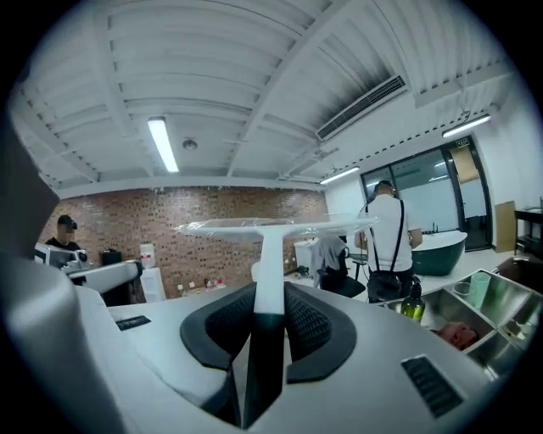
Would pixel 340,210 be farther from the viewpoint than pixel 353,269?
yes
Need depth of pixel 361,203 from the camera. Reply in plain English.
Pixel 361,203 sits 5.23 metres from the camera.
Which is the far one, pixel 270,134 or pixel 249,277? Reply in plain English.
Looking at pixel 270,134 and pixel 249,277, the one further back is pixel 249,277.
